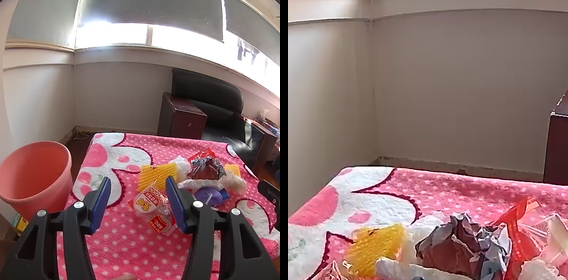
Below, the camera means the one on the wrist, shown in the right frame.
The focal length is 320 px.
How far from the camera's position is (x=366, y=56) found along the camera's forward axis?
1572 millimetres

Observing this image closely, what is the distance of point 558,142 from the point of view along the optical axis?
61.3 centimetres

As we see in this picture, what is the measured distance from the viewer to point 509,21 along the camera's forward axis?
125.4 cm

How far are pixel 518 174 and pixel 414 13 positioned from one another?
905 mm

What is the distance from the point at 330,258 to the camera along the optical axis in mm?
333

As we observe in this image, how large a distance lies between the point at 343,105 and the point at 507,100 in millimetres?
748

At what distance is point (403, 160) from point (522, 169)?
0.624 m

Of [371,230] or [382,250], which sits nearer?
[382,250]

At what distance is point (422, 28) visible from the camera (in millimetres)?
1432

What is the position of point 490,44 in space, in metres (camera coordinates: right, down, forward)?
(0.248, -0.415, 1.323)

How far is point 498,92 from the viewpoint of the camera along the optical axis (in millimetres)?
1380

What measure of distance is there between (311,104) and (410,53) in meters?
0.514

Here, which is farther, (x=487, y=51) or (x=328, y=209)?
(x=487, y=51)

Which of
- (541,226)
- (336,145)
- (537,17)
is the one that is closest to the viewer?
(541,226)

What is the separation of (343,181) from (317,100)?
927 mm

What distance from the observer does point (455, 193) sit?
0.439 meters

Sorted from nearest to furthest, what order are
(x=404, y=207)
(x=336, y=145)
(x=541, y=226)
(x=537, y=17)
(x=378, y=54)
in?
(x=541, y=226) < (x=404, y=207) < (x=537, y=17) < (x=336, y=145) < (x=378, y=54)

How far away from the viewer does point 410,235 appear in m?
0.279

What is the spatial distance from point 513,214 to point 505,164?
1.258 metres

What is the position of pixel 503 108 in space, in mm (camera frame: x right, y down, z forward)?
(330, -141, 1395)

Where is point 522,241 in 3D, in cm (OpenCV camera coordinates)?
(7.7, 8.3, 24.7)

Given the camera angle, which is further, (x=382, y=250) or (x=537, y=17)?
(x=537, y=17)

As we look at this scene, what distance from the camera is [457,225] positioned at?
235 mm
